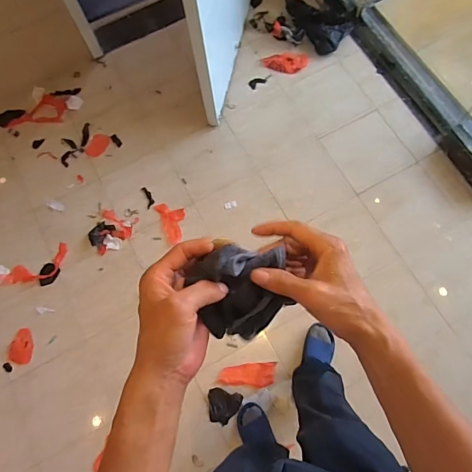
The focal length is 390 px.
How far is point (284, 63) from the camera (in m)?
1.768
